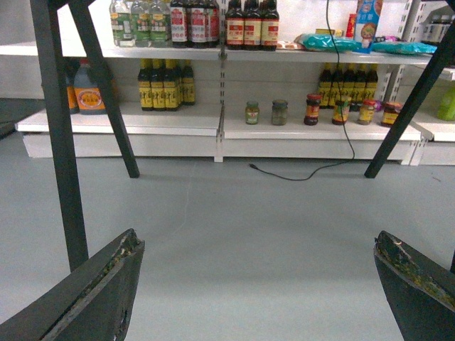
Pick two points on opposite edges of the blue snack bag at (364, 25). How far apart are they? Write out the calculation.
Physical span ≈ 8.1 cm
Edge pixels: (356, 24), (376, 27)
Span in pixels = √((376 - 356)² + (27 - 24)²) = 20 px
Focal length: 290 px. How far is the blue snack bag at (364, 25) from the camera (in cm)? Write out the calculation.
Distance = focal length · physical span / span in pixels = 290 · 8.1 / 20 = 117.5 cm
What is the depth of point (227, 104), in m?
1.572
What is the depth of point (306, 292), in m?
0.746
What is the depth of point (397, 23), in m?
1.400
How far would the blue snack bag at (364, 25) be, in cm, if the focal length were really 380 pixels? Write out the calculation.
Distance = focal length · physical span / span in pixels = 380 · 8.1 / 20 = 153.9 cm
